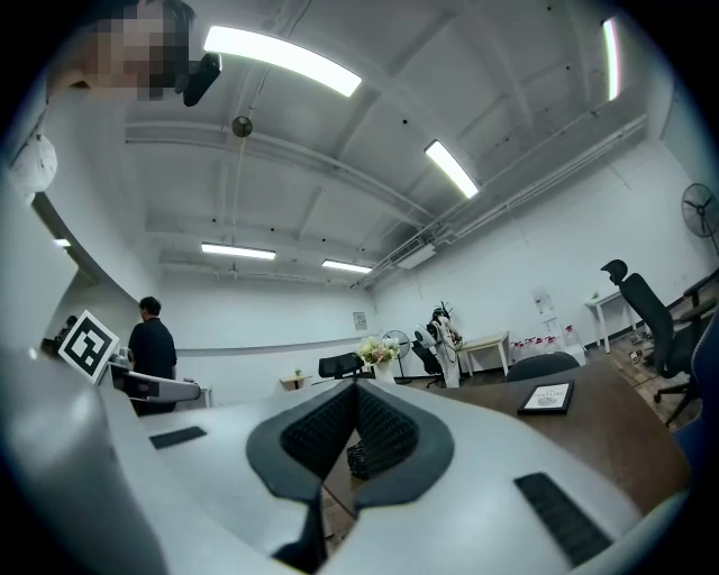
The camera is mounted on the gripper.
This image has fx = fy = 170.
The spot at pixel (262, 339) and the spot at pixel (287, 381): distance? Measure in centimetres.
100.2 centimetres.
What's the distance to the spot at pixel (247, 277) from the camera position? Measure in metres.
3.421 metres.
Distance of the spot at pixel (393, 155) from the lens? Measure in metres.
2.067 metres.
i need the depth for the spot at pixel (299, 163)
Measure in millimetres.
1831 millimetres.
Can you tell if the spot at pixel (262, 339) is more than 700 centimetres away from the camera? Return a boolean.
False
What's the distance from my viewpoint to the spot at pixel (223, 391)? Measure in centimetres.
246.8 centimetres.
